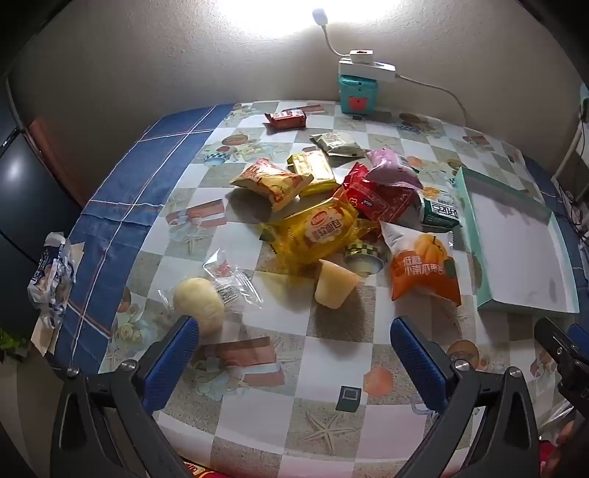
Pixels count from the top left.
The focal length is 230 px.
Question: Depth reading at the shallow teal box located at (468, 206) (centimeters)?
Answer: About 24.0 centimetres.

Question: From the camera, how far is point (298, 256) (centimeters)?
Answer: About 21.8 centimetres.

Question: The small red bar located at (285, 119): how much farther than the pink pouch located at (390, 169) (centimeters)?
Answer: About 15.0 centimetres.

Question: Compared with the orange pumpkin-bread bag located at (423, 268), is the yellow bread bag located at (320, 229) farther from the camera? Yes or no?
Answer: Yes.

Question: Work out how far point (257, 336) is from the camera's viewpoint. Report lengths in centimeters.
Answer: About 20.7 centimetres.

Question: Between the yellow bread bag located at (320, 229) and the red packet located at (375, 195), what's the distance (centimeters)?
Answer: About 8.4 centimetres.

